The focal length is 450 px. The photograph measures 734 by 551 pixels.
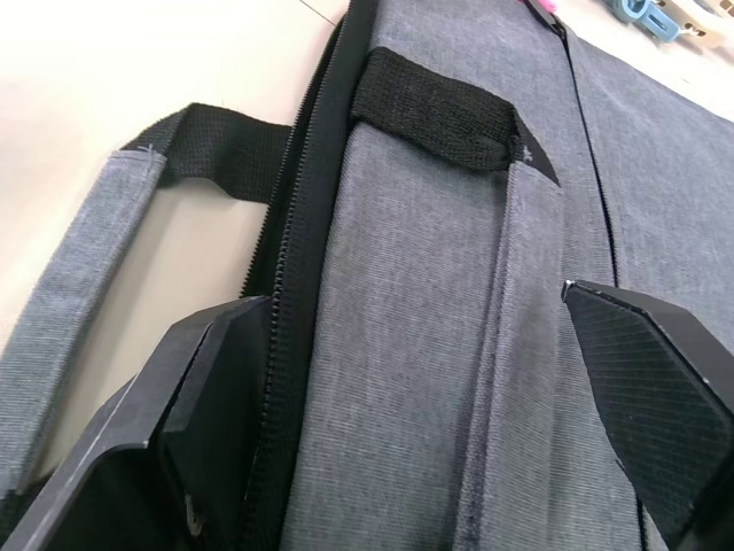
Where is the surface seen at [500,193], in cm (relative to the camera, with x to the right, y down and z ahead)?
(3.9, -2.3, 13.2)

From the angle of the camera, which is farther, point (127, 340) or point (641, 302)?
point (127, 340)

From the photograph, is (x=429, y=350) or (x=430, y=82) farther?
(x=430, y=82)

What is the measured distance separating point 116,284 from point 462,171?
0.327ft

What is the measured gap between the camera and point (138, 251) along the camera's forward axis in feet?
0.411

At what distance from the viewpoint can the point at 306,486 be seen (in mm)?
79

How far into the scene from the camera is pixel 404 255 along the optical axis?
0.358 ft

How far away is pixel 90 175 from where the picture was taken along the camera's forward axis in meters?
0.131

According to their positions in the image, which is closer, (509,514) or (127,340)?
(509,514)

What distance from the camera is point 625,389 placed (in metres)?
0.077

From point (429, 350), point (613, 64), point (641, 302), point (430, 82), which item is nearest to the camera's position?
point (641, 302)

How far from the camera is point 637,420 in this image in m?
0.073

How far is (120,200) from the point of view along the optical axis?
0.128 m

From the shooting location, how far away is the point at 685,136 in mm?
210

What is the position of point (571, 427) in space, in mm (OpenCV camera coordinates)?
(47, 36, 103)

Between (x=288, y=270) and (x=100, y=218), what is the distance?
64mm

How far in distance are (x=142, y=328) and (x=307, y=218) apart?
0.175ft

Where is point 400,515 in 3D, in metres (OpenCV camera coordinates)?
(0.006, 0.045, 0.083)

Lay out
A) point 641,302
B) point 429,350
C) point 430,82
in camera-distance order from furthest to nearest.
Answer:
point 430,82
point 429,350
point 641,302

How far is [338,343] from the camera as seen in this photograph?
92mm

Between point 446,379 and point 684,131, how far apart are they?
7.76 inches

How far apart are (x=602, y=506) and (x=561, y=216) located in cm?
7.7

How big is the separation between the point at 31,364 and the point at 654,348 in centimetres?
12.2
